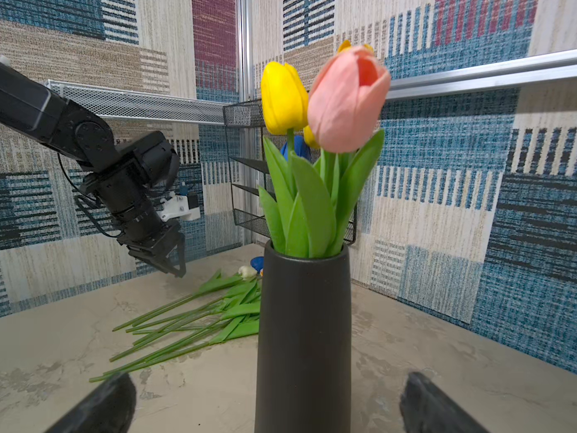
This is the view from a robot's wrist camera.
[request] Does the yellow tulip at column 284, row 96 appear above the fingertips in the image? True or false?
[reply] true
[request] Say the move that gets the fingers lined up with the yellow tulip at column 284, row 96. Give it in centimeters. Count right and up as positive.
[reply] (+1.4, +7.9)
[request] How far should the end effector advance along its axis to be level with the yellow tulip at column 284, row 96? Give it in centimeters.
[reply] 14.5
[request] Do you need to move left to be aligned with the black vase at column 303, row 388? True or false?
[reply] false
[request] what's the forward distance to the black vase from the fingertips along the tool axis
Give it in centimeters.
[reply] 8.8
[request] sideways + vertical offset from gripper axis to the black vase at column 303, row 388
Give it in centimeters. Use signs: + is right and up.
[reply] (+3.1, -12.0)
